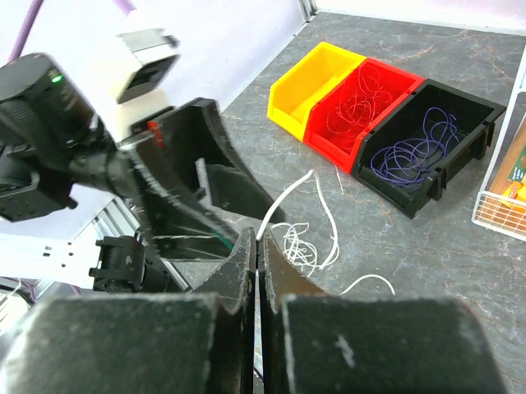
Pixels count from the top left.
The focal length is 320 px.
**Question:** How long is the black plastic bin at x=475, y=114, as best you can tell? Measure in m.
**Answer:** 0.182 meters

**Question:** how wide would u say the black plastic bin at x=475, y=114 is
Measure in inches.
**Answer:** 4.9 inches

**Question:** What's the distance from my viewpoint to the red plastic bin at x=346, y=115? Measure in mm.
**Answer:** 585 millimeters

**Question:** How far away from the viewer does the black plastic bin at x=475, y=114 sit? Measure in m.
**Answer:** 0.443 meters

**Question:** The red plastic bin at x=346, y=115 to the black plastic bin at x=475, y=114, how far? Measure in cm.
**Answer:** 20.5 centimeters

